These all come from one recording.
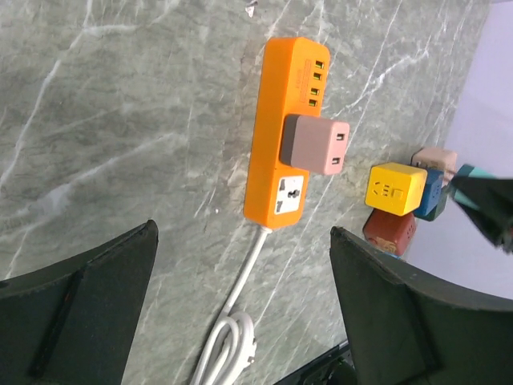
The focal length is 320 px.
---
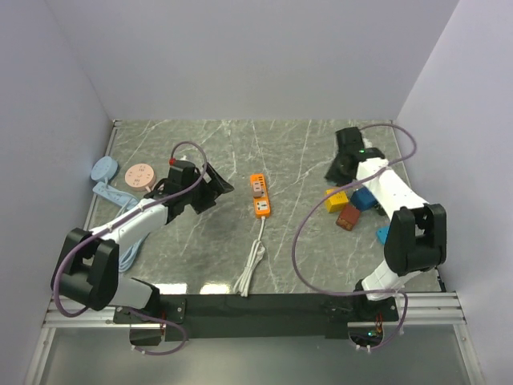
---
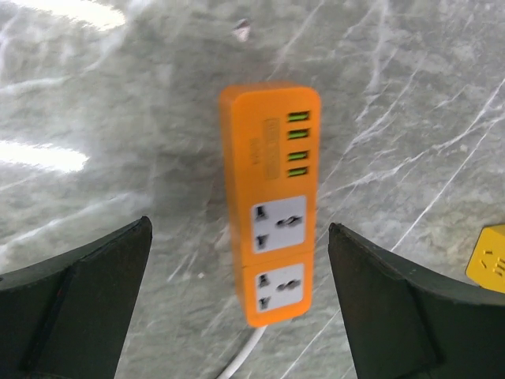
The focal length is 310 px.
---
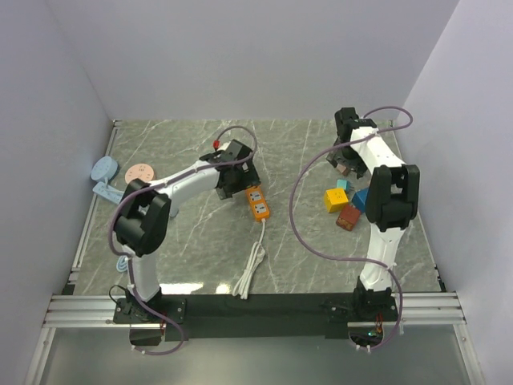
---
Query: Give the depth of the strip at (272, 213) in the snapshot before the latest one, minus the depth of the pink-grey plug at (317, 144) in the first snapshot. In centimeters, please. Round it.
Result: -5 centimetres
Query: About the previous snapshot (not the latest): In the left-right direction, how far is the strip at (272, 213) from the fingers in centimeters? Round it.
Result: right 2 centimetres
